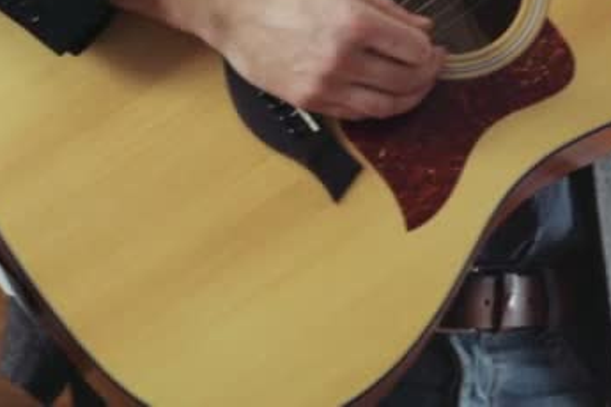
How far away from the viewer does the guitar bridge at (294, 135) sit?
102.4 cm
